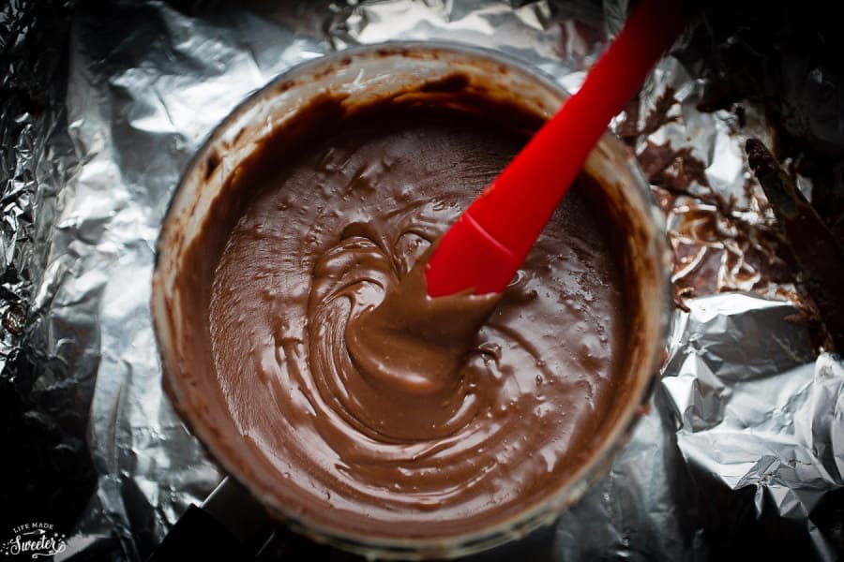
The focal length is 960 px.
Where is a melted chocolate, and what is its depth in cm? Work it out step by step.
Pixel: (396, 362)
Edge pixels: (253, 160), (553, 490)
Size in pixels = sqrt((553 - 253)**2 + (490 - 160)**2) = 446 px
Actual size ~ 15.0 cm
Distance from the camera = focal length * actual size / size in pixels = 960 * 15.0 / 446 = 32.3 cm
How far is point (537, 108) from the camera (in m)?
0.34
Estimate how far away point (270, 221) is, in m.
0.34
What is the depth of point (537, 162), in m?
0.29
